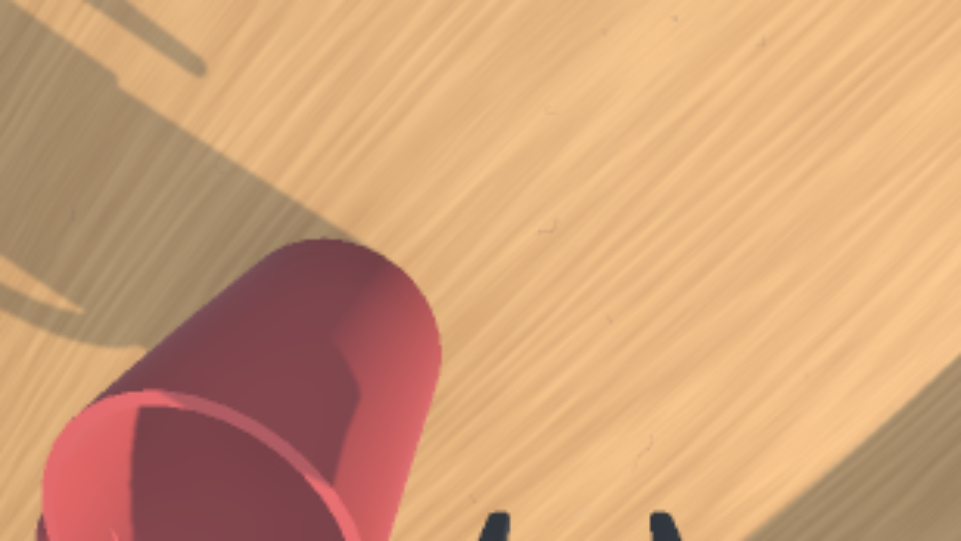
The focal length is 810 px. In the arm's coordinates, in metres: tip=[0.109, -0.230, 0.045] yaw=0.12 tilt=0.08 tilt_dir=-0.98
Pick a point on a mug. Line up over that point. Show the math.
Mug: pixel (219, 502)
Where the gripper would land: (568, 338)
Offset right in the image ≈ -0.098 m
Offset up in the image ≈ -0.028 m
Image right, in the arm's axes = (cos(yaw), sin(yaw)) = (cos(0.12), sin(0.12)) = (0.993, 0.120)
Image up, in the arm's axes = (-sin(yaw), cos(yaw)) = (-0.120, 0.993)
Move = offset right * image right + offset up * image up = -0.098 * (0.993, 0.120) + (-0.028) * (-0.120, 0.993) = (-0.094, -0.040) m
Target = tip + move = (0.109, -0.230) + (-0.094, -0.040) = (0.015, -0.270) m
Distance to move = sqrt((-0.094)^2 + (-0.040)^2) = 0.102 m
Lined up before the move (within 0.02 m)? 0.102 >= 0.02, so no
